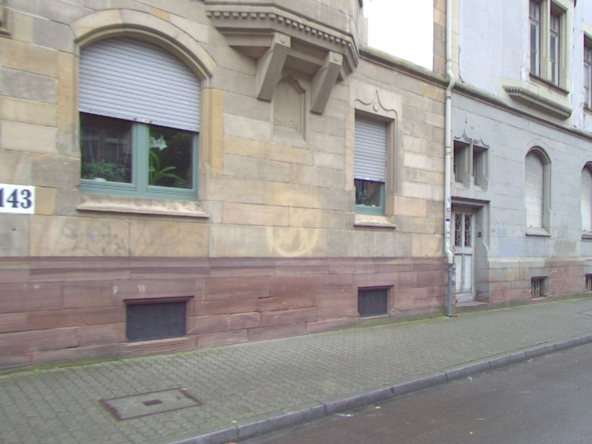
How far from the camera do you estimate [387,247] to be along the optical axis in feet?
30.1

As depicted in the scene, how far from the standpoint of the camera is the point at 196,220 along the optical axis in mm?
6850

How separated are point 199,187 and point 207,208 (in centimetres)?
33

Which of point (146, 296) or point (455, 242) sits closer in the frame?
point (146, 296)

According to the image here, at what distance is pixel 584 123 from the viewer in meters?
14.7

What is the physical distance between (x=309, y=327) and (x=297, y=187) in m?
2.13

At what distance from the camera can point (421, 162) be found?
9.86 metres

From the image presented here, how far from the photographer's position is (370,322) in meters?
8.80

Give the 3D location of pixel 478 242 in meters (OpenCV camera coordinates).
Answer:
(4.21, 0.47, 11.50)

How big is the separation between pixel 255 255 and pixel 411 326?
3178mm

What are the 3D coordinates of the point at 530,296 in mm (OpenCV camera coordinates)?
(5868, 1775, 12320)

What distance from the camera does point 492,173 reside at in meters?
11.5

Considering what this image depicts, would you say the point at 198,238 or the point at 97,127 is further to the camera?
the point at 97,127

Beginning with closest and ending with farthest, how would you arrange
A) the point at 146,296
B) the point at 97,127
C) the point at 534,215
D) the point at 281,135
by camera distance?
1. the point at 146,296
2. the point at 281,135
3. the point at 97,127
4. the point at 534,215

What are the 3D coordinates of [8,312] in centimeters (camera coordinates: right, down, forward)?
(-302, 93, 545)

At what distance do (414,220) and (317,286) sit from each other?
271cm

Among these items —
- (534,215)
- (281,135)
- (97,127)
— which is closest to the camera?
(281,135)

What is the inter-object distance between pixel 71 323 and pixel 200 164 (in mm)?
2600

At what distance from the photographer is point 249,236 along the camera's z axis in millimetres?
7389

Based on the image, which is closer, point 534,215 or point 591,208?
point 534,215

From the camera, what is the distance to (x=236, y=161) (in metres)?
7.28

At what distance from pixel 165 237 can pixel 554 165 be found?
1110 cm

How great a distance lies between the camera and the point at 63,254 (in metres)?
5.85
